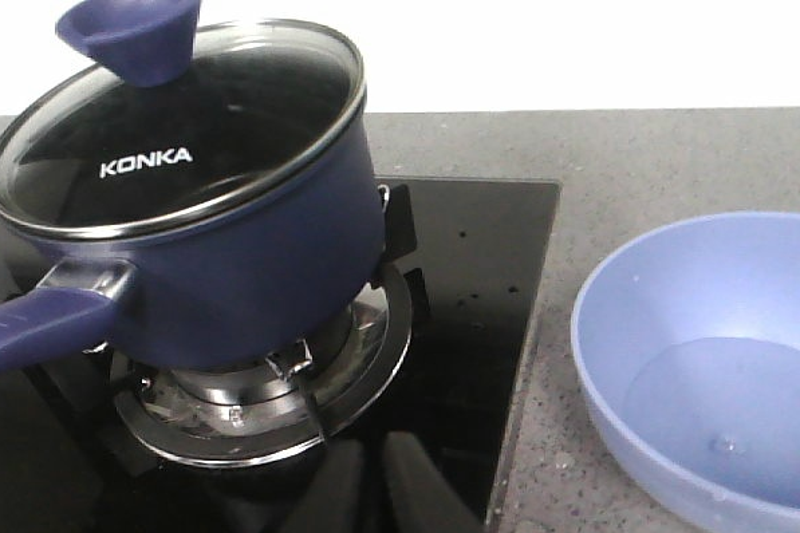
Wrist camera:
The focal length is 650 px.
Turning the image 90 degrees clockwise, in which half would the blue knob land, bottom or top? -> Top
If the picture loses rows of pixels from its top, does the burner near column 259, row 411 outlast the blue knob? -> Yes
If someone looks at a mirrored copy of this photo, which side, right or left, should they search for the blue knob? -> Right
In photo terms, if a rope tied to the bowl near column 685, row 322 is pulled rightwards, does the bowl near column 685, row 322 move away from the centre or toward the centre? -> Away from the centre
